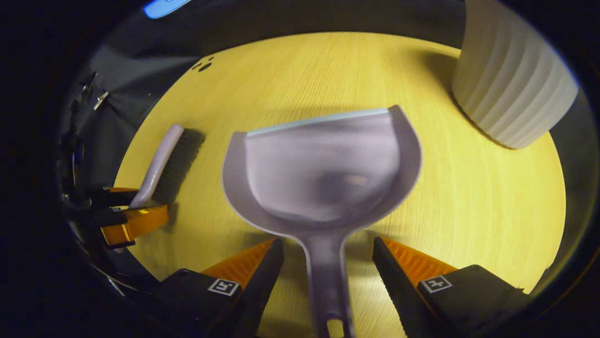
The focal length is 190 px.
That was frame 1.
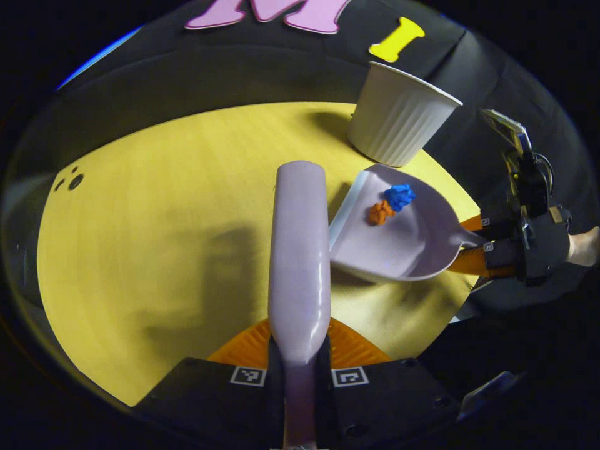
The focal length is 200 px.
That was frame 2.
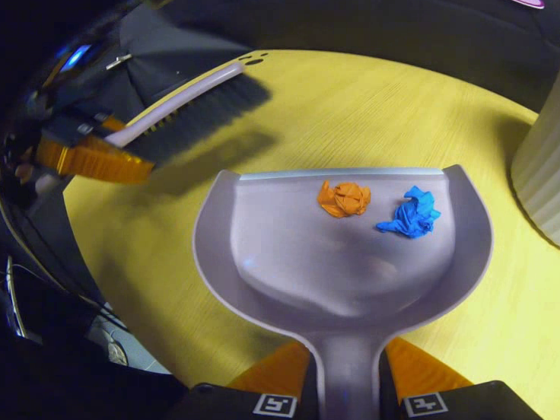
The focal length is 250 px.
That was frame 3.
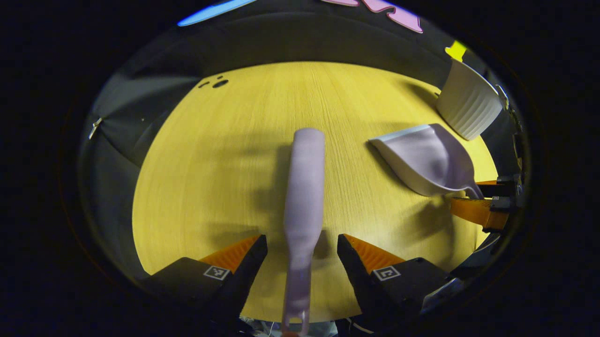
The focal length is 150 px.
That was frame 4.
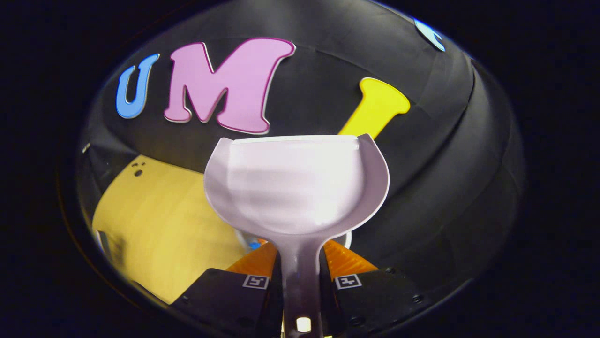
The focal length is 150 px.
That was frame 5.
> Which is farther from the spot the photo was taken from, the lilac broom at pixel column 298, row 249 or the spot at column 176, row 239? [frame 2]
the spot at column 176, row 239
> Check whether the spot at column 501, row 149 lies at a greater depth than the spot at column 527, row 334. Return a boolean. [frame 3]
true
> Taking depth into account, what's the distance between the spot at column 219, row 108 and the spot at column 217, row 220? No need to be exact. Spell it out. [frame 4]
two hundred fifty-five millimetres
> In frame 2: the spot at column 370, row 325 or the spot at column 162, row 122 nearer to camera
the spot at column 370, row 325
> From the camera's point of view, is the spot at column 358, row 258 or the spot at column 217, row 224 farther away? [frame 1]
the spot at column 217, row 224
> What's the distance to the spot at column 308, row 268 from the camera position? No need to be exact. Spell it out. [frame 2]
one hundred seven millimetres
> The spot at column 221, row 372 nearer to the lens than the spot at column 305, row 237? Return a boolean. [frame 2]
true
